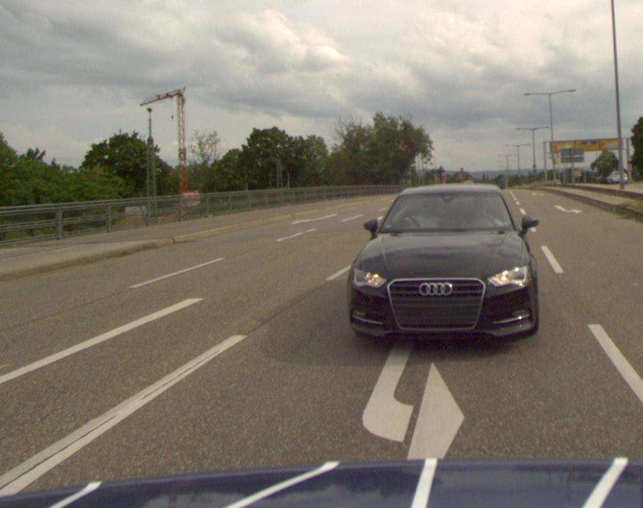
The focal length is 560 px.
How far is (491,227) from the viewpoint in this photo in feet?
22.1

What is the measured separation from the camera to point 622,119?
930 inches

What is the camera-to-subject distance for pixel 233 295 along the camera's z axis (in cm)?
897

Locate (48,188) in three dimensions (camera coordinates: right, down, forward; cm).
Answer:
(-3156, -847, 7519)

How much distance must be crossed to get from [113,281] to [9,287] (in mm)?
1982

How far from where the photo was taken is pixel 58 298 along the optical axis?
10.3m

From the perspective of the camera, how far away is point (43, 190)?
7550 centimetres

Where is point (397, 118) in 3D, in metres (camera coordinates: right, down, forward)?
(10.33, -17.46, 70.40)

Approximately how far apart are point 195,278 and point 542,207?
53.2 feet

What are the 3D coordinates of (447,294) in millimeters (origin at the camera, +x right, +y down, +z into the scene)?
(1116, 342, 4743)

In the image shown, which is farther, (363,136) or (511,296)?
(363,136)

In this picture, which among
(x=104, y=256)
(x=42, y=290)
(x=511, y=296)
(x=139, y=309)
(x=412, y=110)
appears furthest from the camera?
(x=412, y=110)

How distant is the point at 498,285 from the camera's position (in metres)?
4.75

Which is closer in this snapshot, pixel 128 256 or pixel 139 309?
pixel 139 309

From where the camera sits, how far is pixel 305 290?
876 cm

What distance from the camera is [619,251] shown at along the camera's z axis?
9.95 metres

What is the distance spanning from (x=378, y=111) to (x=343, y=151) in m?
8.32

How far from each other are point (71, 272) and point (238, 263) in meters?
3.58

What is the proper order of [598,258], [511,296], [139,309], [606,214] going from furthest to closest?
[606,214] → [598,258] → [139,309] → [511,296]

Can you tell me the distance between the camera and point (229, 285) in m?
9.81

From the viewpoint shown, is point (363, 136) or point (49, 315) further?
point (363, 136)

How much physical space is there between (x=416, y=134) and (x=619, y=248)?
2362 inches

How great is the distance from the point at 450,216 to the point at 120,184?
7815 centimetres
